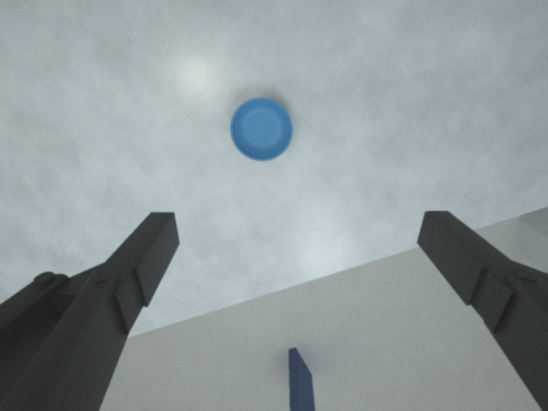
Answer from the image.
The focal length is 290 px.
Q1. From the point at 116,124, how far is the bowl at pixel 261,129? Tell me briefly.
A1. ~198 millimetres

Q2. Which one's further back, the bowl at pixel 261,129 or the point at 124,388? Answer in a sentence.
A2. The more distant is the point at 124,388.

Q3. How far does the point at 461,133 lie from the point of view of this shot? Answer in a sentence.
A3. That's 385 millimetres.

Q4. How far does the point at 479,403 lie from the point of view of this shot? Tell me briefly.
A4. Close to 2115 millimetres.

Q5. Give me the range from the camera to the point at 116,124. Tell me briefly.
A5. Maybe 391 millimetres.

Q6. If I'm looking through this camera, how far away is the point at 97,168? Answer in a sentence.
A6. The point at 97,168 sits about 421 millimetres away.

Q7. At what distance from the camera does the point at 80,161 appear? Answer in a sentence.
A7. I'd estimate 416 millimetres.

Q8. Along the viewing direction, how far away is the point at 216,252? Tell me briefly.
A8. Depth: 483 millimetres.

